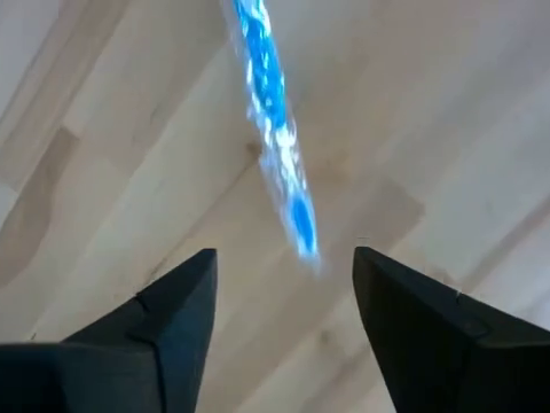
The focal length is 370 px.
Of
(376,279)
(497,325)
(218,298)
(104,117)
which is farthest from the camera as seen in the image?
(218,298)

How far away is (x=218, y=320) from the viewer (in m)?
0.218

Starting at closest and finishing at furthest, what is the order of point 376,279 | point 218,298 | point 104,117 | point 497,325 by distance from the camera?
point 497,325
point 376,279
point 104,117
point 218,298

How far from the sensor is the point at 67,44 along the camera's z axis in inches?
6.70

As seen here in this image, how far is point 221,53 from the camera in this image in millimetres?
173

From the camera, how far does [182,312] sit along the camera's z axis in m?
0.069

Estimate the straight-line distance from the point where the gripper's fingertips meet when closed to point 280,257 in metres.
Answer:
0.097

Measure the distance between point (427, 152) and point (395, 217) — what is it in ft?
0.120

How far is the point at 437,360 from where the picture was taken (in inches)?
2.78

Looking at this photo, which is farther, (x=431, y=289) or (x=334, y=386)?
(x=334, y=386)

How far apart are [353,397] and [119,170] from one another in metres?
0.195

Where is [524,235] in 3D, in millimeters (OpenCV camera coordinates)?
(133, 16, 204)

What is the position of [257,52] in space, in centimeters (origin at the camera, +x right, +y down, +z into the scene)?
(-0.8, -7.1, 17.1)

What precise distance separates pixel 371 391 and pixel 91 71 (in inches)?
9.48

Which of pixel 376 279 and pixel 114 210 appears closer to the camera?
pixel 376 279

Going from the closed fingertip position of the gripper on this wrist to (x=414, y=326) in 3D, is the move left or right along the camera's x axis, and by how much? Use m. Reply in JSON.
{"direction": "right", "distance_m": 0.023}

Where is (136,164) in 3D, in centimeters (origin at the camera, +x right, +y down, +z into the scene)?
(-7.1, -2.2, 18.9)

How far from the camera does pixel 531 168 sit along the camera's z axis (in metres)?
0.192

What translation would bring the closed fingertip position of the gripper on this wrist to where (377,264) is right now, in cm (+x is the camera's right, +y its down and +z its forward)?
(2.0, -0.3, -1.6)

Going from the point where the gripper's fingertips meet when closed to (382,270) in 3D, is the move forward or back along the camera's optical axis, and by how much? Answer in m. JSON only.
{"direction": "back", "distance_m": 0.019}

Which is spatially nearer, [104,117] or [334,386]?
[104,117]

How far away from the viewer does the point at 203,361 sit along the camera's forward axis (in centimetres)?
8.8

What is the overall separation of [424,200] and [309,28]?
0.337 ft

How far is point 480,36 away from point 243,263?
0.159m

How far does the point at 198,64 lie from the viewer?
0.572 feet

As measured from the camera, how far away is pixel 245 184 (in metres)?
0.193

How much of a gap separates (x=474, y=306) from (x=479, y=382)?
1.7 cm
